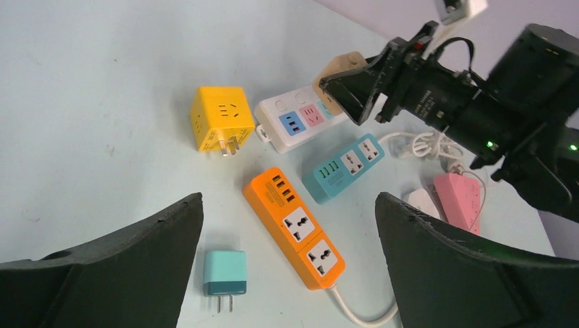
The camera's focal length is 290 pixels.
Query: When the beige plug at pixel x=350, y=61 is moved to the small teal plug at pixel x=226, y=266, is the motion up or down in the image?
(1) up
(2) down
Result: (2)
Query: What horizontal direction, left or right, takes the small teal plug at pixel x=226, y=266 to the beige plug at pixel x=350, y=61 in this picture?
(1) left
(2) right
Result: (2)
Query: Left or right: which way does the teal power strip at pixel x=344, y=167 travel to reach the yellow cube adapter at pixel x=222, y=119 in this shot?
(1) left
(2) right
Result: (1)
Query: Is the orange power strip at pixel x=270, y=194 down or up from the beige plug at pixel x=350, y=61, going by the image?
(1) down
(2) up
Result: (1)
